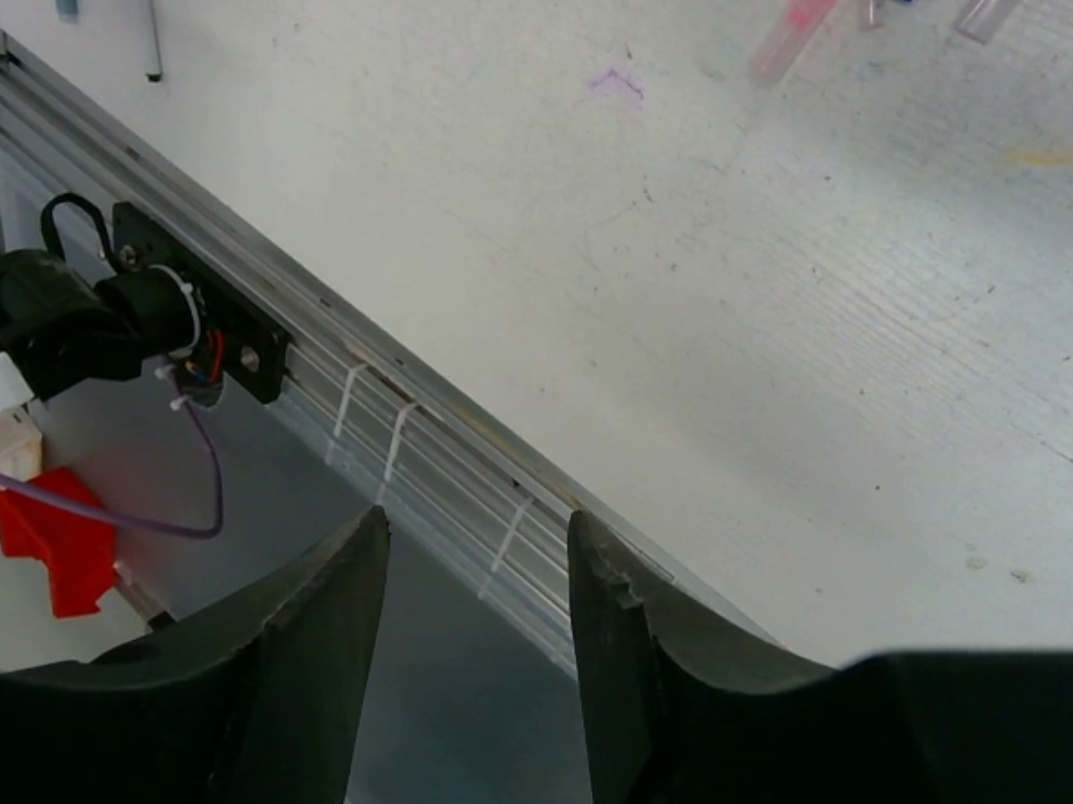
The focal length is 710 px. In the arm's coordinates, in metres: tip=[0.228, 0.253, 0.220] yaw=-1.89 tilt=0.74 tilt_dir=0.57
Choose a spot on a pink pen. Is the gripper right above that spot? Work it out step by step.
Pink pen: pixel (772, 64)
Where the gripper would land: (774, 316)
Error right in the image ≈ -0.015 m
Error up in the image ≈ 0.095 m
Image right, in the arm's axes = (cos(yaw), sin(yaw)) = (cos(-1.89), sin(-1.89)) = (-0.314, -0.949)
Image up, in the arm's axes = (-sin(yaw), cos(yaw)) = (0.949, -0.314)
Move = error right · image right + error up · image up = -0.015 · (-0.314, -0.949) + 0.095 · (0.949, -0.314) = (0.095, -0.016) m
Goal = tip + move = (0.228, 0.253) + (0.095, -0.016) = (0.323, 0.237) m
Length of the move = √(0.095² + (-0.016)²) = 0.096 m
Lined up (within 0.02 m)? 0.096 ≥ 0.02, so no
